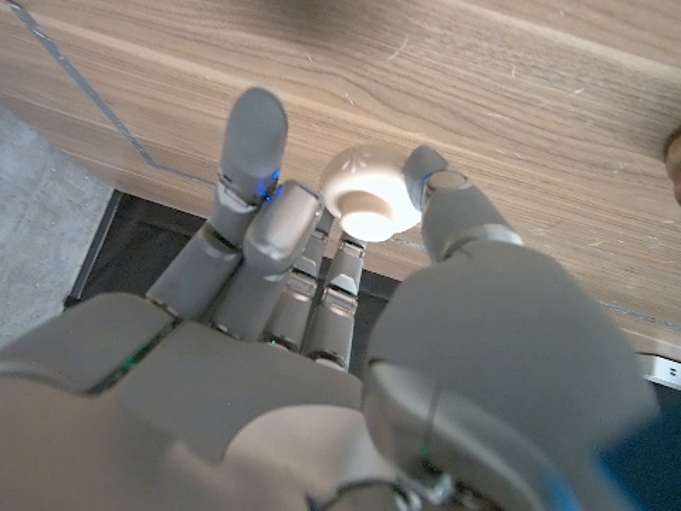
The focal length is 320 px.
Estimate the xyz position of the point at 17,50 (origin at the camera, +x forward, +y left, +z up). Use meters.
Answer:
(0.298, 0.335, 0.197)

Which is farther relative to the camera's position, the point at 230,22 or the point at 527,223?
the point at 527,223

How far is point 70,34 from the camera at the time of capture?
0.261 metres

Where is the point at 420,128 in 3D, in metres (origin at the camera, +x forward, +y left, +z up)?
(0.271, -0.063, 0.095)

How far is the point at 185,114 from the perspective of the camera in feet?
1.100

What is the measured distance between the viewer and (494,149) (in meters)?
0.273

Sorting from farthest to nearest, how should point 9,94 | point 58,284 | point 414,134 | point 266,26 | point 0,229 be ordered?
point 58,284 > point 0,229 > point 9,94 > point 414,134 > point 266,26

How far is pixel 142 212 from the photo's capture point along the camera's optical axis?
73.4cm

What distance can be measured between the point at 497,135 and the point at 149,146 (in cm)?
43.6

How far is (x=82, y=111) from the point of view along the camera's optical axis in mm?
386

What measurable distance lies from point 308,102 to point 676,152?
0.798 ft

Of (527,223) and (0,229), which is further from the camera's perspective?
(0,229)

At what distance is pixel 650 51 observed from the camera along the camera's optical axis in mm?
180

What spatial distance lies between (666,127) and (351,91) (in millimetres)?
196

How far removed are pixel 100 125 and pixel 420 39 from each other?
44.3 cm

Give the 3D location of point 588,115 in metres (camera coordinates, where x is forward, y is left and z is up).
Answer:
(0.224, -0.155, 0.081)

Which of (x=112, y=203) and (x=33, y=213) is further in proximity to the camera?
(x=112, y=203)

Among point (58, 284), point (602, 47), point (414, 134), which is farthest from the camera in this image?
point (58, 284)

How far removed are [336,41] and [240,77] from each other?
9.7cm

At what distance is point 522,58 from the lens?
0.646 ft

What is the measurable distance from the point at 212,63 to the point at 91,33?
4.38 inches

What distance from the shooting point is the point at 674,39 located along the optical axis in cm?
17.3

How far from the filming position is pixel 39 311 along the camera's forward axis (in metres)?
0.610
